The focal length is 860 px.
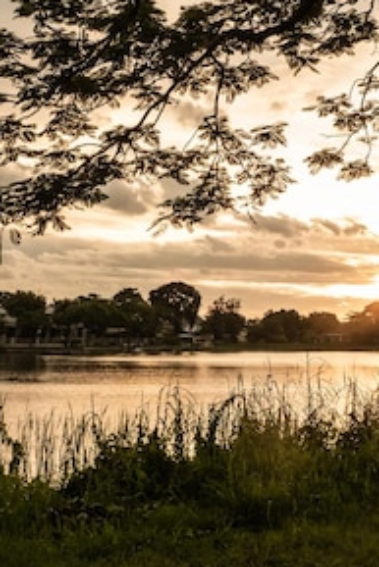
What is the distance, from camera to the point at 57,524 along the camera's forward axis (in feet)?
25.6

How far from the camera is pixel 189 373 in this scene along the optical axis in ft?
170

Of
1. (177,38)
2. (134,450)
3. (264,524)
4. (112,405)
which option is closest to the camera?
(177,38)

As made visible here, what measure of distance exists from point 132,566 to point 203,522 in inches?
47.2

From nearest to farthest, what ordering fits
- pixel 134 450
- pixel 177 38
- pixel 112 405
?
pixel 177 38, pixel 134 450, pixel 112 405

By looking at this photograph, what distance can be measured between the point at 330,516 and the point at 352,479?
933 mm

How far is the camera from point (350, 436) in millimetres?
10286

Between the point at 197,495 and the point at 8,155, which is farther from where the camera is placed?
the point at 197,495

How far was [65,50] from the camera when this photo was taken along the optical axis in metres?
6.32

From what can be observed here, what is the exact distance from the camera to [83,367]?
6427 centimetres

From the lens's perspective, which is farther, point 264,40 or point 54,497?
point 54,497

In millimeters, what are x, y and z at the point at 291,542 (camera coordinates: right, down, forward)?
(830, 2077, 7023)

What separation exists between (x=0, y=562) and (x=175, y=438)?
302cm

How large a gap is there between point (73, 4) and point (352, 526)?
4868mm

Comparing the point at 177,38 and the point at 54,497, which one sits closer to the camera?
the point at 177,38

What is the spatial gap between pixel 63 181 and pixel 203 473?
3723mm

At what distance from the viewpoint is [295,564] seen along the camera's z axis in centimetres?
649

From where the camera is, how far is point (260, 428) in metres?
10.0

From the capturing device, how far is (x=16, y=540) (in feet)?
24.3

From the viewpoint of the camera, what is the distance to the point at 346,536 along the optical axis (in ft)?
23.3

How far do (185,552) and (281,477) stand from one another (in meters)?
1.81

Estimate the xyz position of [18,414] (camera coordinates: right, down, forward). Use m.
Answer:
(-4.87, 3.75, 25.58)

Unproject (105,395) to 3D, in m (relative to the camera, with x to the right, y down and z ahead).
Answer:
(-3.06, 4.08, 32.35)
